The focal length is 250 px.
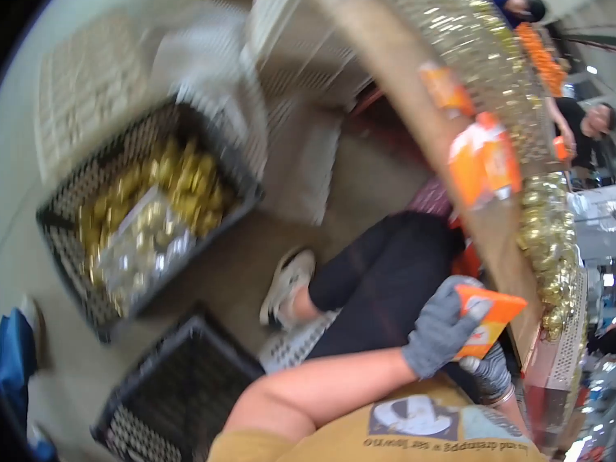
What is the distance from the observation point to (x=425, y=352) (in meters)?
0.252

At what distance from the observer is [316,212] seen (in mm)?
759

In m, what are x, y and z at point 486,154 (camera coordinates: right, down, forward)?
(0.265, -0.122, 0.300)

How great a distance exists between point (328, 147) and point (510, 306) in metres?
0.699

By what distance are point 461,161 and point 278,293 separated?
0.505 meters

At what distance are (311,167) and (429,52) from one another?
1.603 feet

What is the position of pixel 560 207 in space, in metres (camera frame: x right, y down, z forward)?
(0.872, -0.092, 0.543)

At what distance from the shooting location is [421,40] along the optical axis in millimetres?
347

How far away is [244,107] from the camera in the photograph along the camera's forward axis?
23.46 inches

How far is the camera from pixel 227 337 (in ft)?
2.069

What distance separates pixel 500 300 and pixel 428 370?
0.128 meters

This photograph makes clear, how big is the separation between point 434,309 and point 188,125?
2.195ft

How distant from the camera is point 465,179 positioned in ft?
1.078

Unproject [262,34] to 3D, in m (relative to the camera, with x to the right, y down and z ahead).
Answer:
(-0.134, -0.461, 0.457)

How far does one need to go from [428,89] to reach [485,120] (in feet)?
0.421

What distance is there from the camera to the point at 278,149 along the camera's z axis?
0.742 m

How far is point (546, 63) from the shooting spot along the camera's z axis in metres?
1.884

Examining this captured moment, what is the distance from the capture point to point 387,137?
890 millimetres
